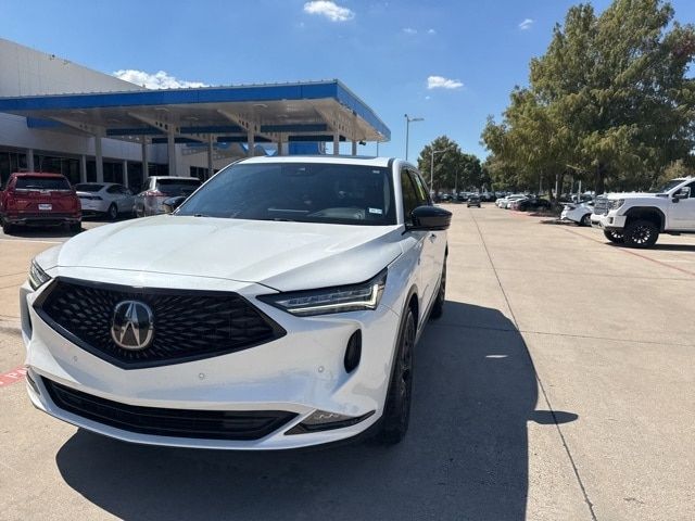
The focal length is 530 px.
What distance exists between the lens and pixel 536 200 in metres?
49.9

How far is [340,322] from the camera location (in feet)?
8.17

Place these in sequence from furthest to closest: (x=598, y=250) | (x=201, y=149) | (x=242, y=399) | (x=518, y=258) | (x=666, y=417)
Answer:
(x=201, y=149) > (x=598, y=250) > (x=518, y=258) > (x=666, y=417) > (x=242, y=399)

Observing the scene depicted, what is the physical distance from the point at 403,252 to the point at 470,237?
55.5 ft

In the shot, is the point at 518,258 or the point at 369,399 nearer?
the point at 369,399

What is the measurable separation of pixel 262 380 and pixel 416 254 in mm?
1766

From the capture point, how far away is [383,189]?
13.5 feet

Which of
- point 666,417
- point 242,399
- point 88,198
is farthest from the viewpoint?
point 88,198

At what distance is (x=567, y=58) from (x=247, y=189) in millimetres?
32690

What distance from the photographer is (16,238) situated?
46.4 feet

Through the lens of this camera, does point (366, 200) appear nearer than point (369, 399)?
No

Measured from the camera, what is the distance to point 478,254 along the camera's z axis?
13875 mm

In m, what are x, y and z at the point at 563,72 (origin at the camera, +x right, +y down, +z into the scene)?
(12.92, -11.30, 32.06)

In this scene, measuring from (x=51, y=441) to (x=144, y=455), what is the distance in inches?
25.9

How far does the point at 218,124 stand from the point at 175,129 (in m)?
2.69

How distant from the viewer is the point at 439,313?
6598 mm

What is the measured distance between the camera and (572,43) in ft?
104

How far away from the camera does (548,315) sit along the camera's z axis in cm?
707

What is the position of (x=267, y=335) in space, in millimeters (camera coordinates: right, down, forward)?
(-361, 341, 2418)

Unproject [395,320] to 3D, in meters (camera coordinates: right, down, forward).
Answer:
(0.26, 0.33, 2.91)

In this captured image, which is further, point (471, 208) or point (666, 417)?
point (471, 208)

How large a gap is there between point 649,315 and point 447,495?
5627mm

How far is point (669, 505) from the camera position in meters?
2.80
